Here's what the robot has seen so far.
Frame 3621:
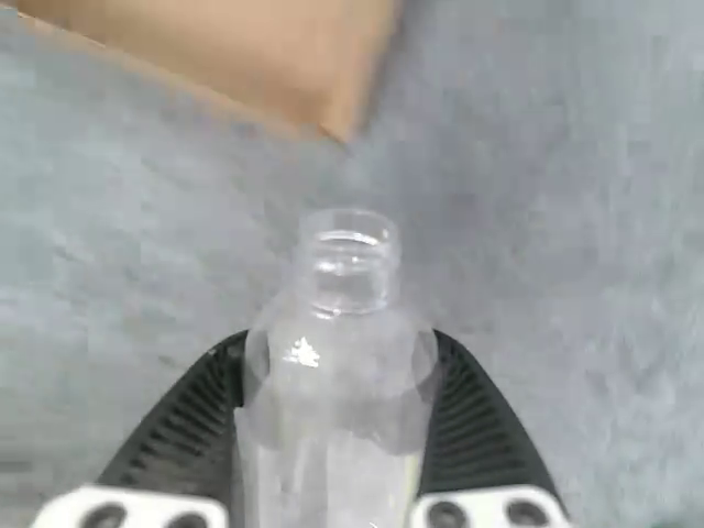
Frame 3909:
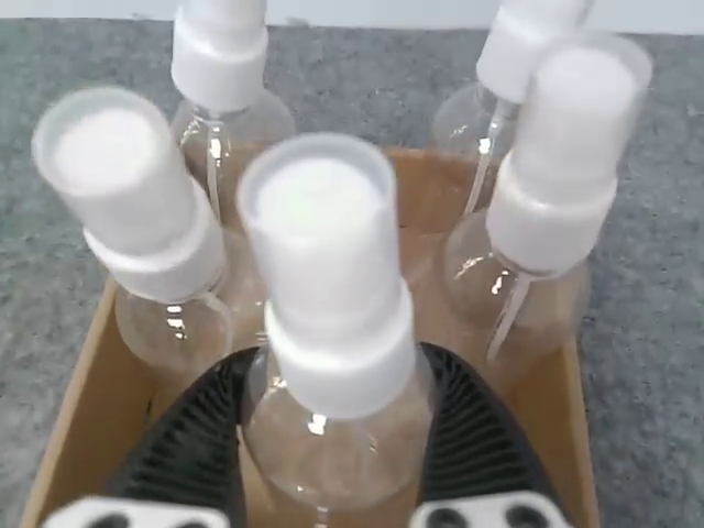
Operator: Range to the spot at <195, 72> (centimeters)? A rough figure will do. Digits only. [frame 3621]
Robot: 21
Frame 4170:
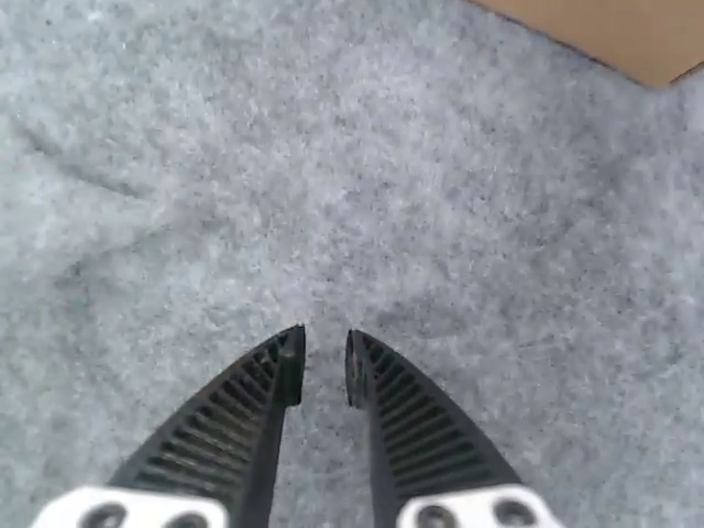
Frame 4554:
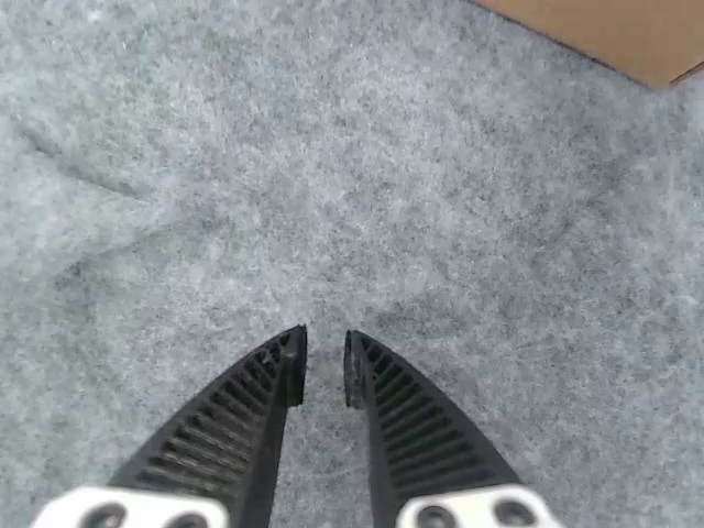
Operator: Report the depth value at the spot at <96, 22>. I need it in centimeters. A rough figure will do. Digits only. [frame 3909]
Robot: 34
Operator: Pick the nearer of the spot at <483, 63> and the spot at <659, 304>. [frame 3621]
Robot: spot at <483, 63>
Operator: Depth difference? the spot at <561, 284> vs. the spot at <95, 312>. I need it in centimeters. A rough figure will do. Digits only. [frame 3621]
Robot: 4
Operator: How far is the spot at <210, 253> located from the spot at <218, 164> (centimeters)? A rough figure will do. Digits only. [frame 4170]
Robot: 3
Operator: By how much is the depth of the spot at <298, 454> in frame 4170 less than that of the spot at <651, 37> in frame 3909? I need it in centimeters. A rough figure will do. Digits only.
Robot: 17
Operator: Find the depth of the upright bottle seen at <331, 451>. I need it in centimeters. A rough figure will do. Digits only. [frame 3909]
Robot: 10
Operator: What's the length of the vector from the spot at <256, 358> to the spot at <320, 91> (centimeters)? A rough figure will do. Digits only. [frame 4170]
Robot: 11
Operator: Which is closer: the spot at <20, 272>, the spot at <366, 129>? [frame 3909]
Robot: spot at <20, 272>
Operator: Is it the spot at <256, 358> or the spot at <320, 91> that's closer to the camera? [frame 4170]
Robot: spot at <256, 358>
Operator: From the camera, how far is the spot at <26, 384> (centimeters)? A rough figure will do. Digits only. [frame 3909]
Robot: 22
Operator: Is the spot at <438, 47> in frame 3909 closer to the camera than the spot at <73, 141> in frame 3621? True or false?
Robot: false
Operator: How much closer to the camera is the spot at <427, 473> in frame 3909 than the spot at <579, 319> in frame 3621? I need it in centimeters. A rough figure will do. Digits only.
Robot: 17
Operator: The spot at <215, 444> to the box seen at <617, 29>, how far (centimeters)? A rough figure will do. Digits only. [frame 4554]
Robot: 18
